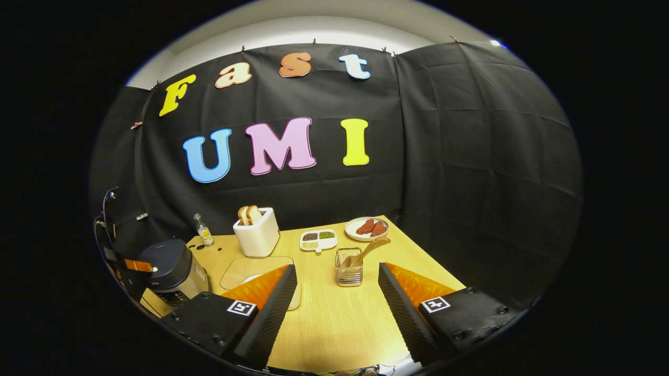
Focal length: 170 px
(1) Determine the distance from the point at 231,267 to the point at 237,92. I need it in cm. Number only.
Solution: 101.0
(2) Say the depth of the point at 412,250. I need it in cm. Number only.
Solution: 54.4
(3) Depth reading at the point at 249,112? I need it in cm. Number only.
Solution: 72.5
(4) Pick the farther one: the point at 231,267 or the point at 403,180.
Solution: point at 403,180
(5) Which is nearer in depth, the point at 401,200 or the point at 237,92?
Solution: point at 237,92
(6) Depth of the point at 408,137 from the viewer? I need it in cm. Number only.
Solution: 103.2
